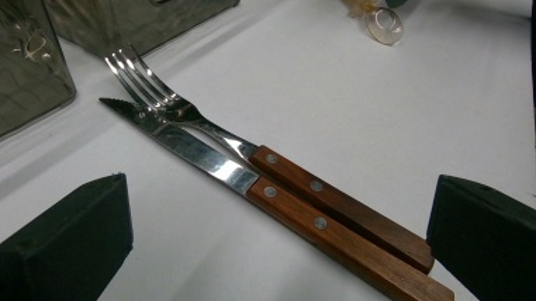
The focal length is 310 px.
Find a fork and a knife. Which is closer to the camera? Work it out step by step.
Fork: at (158, 99), depth ≈ 18.7 cm
Knife: at (405, 284), depth ≈ 12.6 cm
Depths: 12.6 < 18.7
Closer: knife
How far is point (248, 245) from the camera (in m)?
0.14
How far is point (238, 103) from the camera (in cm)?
19.9
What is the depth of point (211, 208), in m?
0.15
